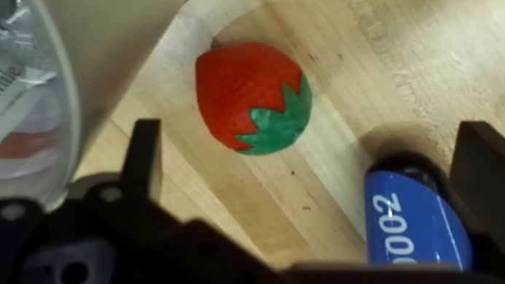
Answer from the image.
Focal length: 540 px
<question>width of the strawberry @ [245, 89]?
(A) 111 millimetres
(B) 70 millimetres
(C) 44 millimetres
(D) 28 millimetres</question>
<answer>C</answer>
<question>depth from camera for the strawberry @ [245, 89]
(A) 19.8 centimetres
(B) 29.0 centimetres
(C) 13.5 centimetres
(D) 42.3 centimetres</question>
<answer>A</answer>
